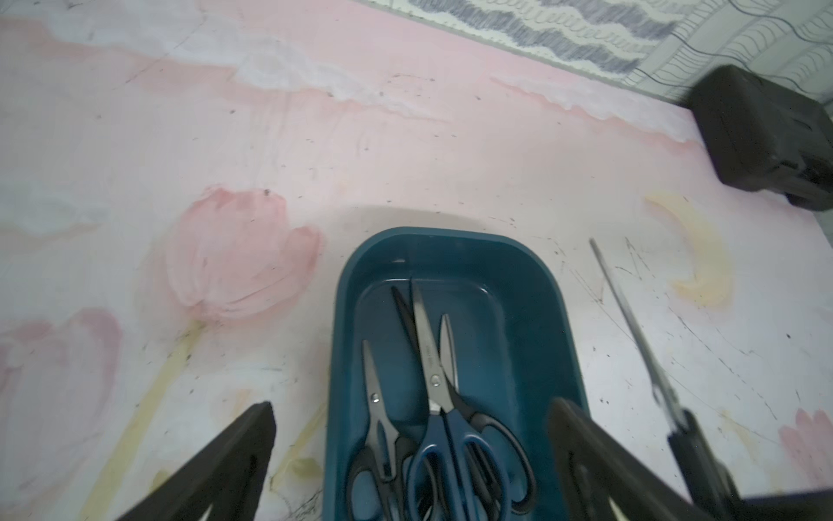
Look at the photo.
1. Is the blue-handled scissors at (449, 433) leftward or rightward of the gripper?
Right.
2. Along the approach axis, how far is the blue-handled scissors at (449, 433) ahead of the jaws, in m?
0.067 metres.
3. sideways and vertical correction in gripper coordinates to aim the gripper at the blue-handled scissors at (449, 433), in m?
0.026 metres to the right, then 0.108 metres down.
